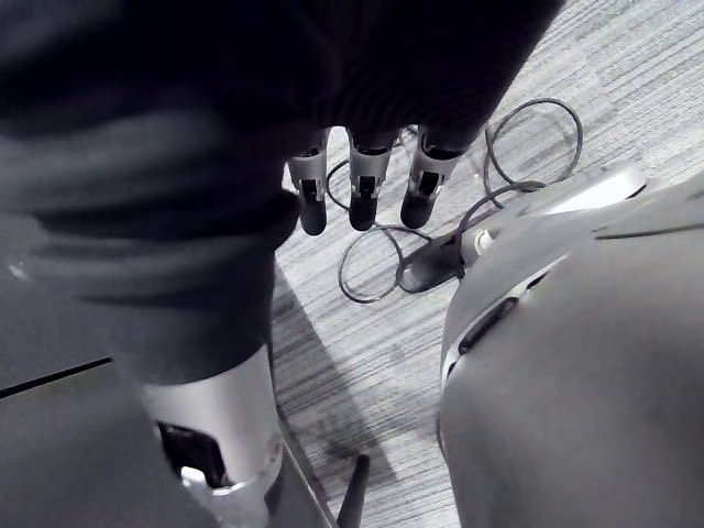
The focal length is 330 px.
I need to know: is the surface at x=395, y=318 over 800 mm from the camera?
no
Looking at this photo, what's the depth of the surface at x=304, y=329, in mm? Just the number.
582
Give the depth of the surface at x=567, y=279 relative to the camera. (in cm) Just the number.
10.7
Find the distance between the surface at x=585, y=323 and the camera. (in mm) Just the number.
83
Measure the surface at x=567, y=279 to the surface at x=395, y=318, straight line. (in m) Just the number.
0.441
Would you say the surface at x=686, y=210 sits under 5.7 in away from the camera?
yes
